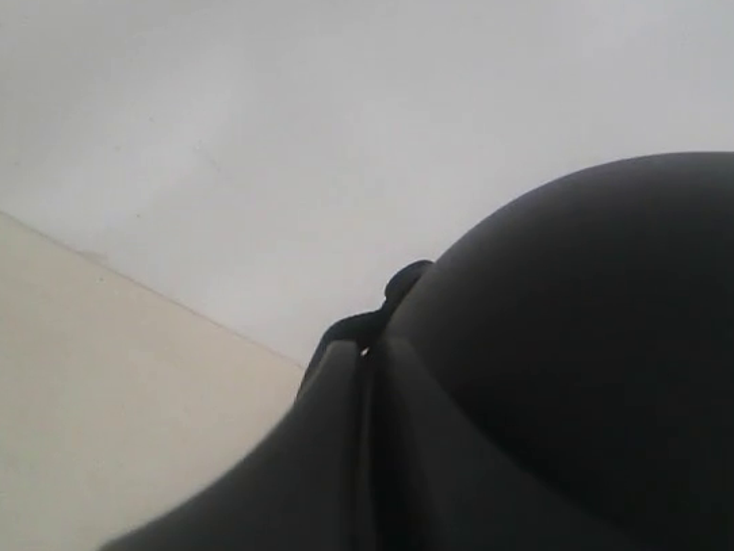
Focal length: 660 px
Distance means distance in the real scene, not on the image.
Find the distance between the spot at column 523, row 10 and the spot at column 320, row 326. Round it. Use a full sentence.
A straight line from the spot at column 523, row 10 to the spot at column 320, row 326 would be 0.38 m long.
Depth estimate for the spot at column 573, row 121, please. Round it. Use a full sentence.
The image puts the spot at column 573, row 121 at a depth of 0.52 m.
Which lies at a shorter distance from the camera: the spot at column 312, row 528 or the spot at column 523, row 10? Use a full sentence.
Checking the spot at column 312, row 528 against the spot at column 523, row 10, the one with less depth is the spot at column 312, row 528.
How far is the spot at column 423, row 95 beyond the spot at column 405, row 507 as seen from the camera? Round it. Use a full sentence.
The extra depth of the spot at column 423, row 95 over the spot at column 405, row 507 is 0.41 m.
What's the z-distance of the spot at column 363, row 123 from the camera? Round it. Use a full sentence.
Seen from the camera, the spot at column 363, row 123 lies at a depth of 0.51 m.
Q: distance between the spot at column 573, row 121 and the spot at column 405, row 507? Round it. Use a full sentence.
The spot at column 573, row 121 and the spot at column 405, row 507 sit about 0.49 m from each other.
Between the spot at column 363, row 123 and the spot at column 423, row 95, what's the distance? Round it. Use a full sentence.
Between the spot at column 363, row 123 and the spot at column 423, row 95, the distance is 0.05 m.
